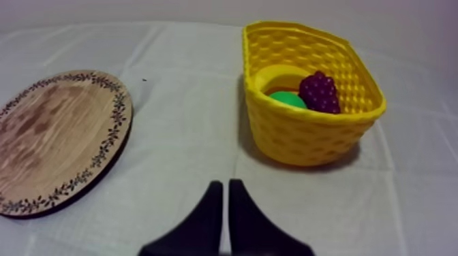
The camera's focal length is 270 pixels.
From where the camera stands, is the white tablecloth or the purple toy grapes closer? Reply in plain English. Pretty sure it's the white tablecloth.
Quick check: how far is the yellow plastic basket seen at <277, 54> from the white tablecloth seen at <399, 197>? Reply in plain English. roughly 11.4 inches
